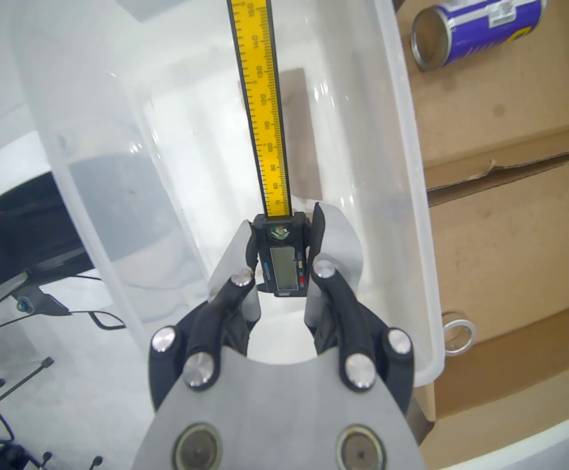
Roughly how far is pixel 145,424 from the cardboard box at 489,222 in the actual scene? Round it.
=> Approximately 192 centimetres.
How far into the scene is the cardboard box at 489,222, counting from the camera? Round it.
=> Approximately 21 centimetres.
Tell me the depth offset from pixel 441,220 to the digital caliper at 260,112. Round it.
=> Approximately -11 centimetres.
